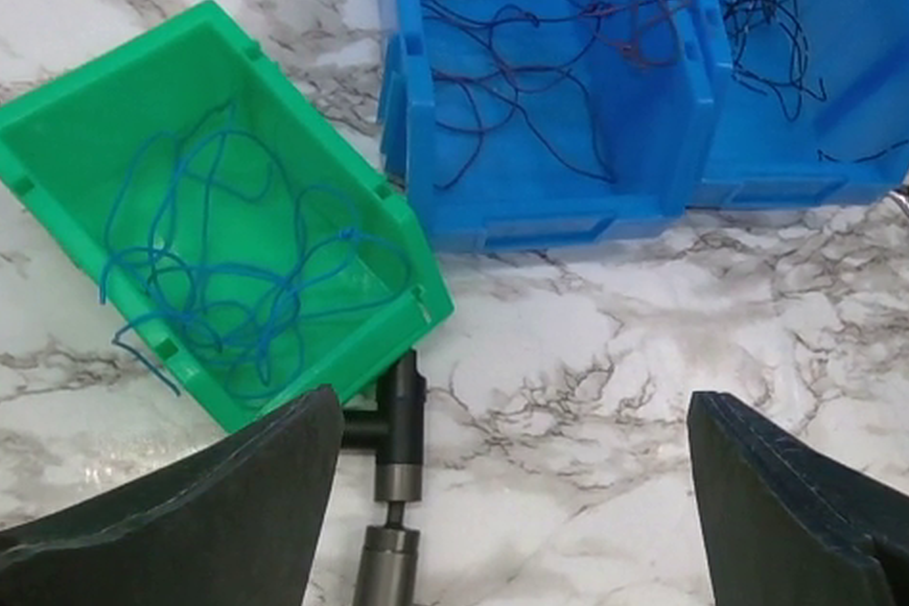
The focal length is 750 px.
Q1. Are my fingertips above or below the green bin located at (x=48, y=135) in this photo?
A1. below

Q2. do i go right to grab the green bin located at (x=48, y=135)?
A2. no

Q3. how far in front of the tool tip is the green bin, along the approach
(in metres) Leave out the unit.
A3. 0.183

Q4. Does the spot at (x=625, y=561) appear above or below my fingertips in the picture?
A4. below

